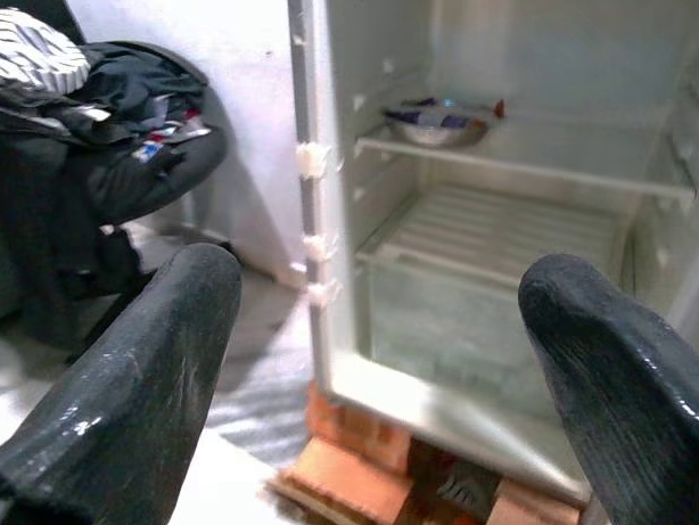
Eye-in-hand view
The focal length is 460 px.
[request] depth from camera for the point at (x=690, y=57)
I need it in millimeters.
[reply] 594 millimeters or so.
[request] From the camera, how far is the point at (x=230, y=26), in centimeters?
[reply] 107.1 centimeters from the camera.
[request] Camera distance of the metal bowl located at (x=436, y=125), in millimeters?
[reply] 566 millimeters from the camera.
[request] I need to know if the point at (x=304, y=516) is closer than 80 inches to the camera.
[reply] yes
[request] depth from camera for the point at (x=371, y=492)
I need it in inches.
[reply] About 31.8 inches from the camera.
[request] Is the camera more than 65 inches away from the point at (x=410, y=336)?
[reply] no
